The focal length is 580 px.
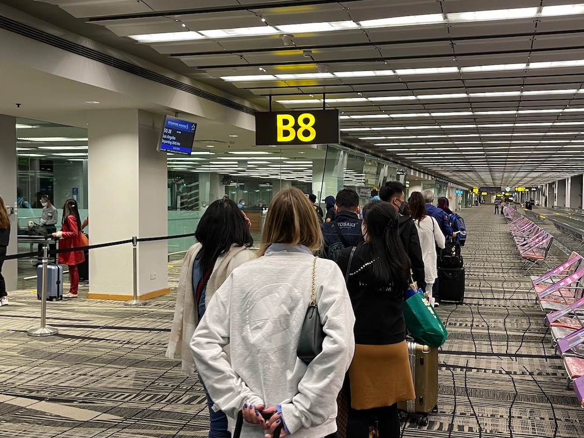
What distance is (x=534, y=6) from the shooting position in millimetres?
6463

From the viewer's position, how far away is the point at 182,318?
10.4 feet

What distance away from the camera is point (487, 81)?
10.6 metres

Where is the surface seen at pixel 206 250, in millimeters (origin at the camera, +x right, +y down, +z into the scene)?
(-448, 168, 3085)

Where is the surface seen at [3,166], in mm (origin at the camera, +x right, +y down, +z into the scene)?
(-5460, -993, 11318)

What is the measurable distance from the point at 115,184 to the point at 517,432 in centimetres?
835

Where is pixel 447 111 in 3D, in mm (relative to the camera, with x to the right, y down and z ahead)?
(3866, -2672, 14196)

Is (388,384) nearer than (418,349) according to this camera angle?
Yes

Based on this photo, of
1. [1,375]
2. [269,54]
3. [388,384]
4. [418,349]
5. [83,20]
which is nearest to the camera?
[388,384]

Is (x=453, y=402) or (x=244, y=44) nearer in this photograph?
(x=453, y=402)

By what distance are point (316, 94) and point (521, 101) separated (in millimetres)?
4742

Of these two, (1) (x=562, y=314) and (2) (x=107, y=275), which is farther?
(2) (x=107, y=275)

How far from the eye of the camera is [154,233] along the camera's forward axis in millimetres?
11279

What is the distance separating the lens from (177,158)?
1363cm

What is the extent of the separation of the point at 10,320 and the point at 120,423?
4.99 metres

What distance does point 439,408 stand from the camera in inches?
189

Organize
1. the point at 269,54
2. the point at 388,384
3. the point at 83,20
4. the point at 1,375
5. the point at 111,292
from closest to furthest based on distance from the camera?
the point at 388,384
the point at 1,375
the point at 83,20
the point at 269,54
the point at 111,292

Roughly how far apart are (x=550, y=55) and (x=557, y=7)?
7.71ft

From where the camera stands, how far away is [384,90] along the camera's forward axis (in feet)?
37.6

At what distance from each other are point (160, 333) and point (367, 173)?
19448 millimetres

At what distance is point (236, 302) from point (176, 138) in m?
9.66

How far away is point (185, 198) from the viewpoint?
14968mm

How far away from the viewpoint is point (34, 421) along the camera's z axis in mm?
4705
